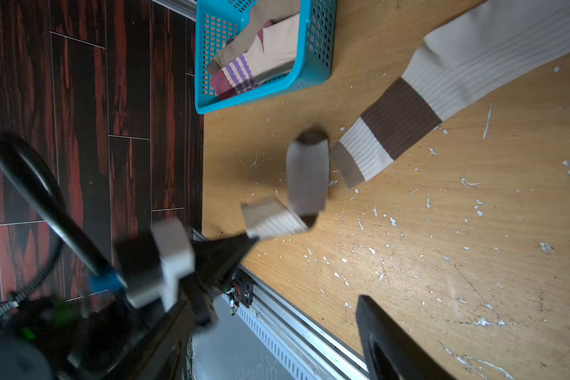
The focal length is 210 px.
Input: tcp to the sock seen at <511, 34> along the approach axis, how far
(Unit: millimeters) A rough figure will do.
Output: 171 millimetres
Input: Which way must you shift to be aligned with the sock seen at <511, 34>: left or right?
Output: right
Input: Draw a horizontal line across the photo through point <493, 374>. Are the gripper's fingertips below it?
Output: no
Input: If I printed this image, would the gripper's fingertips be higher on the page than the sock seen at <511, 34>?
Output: no
